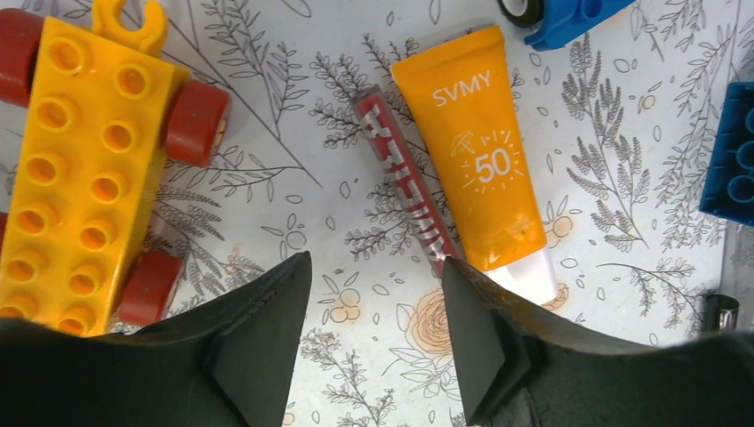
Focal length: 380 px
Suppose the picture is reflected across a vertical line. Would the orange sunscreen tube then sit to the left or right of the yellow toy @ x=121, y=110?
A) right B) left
B)
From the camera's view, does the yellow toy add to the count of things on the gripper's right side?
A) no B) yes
A)
